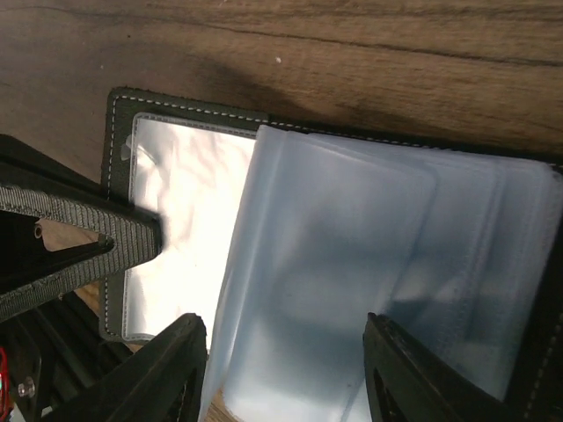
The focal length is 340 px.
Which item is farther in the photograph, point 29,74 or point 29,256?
point 29,74

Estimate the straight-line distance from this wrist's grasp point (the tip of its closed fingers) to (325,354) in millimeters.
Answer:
22

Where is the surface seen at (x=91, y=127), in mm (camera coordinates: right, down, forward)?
(-122, -54, 220)

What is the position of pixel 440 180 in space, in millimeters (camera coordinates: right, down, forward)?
(44, -8, 93)

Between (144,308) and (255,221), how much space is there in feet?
0.210

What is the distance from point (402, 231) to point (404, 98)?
42mm

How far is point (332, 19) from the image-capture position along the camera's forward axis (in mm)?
120

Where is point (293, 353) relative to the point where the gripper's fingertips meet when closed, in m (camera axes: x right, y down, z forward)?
(0.003, 0.013, 0.018)

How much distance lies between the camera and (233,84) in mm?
148

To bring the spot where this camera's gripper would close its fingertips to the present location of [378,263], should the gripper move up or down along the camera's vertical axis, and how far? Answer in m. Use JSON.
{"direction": "up", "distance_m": 0.019}

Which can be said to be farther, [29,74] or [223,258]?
[29,74]

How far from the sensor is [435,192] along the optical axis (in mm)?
94

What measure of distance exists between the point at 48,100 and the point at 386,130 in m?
0.260

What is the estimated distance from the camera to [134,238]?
0.410ft

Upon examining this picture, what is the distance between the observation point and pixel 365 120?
11.4 centimetres

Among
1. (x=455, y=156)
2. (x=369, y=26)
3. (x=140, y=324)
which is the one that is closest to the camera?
(x=455, y=156)

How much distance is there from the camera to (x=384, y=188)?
0.099 m

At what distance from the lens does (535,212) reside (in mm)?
85

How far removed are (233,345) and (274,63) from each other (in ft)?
0.353

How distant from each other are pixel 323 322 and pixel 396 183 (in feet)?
0.160

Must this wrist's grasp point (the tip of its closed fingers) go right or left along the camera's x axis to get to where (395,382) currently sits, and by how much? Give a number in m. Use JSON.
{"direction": "right", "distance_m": 0.024}

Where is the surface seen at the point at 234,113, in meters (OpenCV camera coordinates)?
(-0.015, -0.033, 0.116)

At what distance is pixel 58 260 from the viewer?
127 millimetres

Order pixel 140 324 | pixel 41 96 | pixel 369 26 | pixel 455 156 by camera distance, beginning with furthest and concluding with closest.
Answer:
pixel 41 96
pixel 140 324
pixel 369 26
pixel 455 156

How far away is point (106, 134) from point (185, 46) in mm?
69

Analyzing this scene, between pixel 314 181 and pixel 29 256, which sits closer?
pixel 314 181

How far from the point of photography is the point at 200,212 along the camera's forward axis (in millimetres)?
126
